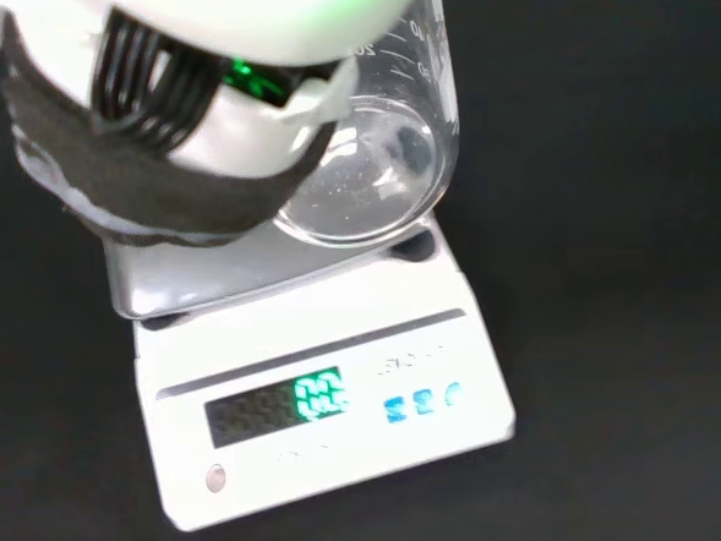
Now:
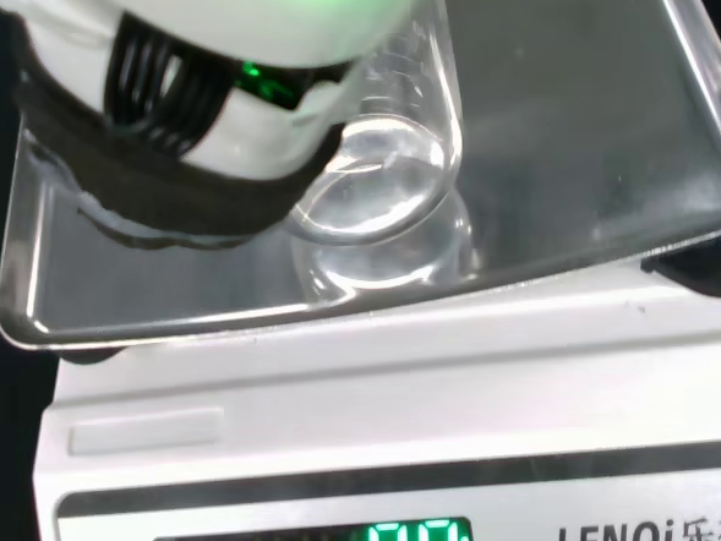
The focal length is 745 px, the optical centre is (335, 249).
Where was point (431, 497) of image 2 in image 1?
[325, 358]
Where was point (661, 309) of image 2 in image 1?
[407, 272]
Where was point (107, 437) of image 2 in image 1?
[172, 364]
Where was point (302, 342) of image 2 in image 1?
[259, 310]
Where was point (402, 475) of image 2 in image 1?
[311, 351]
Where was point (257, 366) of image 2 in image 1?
[239, 323]
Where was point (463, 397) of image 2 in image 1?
[333, 318]
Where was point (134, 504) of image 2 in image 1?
[191, 387]
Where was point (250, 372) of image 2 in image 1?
[236, 326]
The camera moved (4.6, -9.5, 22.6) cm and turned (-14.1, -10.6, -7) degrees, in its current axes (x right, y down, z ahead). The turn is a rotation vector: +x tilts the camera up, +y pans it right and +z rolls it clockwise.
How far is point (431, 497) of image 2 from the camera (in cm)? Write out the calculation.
Match in image 1: (325, 358)
Lens distortion: small
With the camera's turn undone = (325, 358) rotated by (14.1, 10.6, 7) degrees = (462, 180)
Shift in y = 180 − 497 = -317 px
Pixels from centre = 180 − 249 = -69 px
Depth = (focal length × move down − pixels from centre × move ahead) / shift = (745 × (-9.5) − (-69) × 22.6) / (-317) = (-7077.5 − (-1559.4)) / (-317) = -5518.1 / (-317) = 17.4 cm
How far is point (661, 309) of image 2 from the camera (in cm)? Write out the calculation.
Match in image 1: (407, 272)
Lens distortion: small
With the camera's turn undone = (407, 272) rotated by (14.1, 10.6, 7) degrees = (562, 102)
Shift in y = 102 − 309 = -207 px
Pixels from centre = 102 − 249 = -147 px
Depth = (focal length × move down − pixels from centre × move ahead) / shift = (745 × (-9.5) − (-147) × 22.6) / (-207) = (-7077.5 − (-3322.2)) / (-207) = -3755.3 / (-207) = 18.1 cm
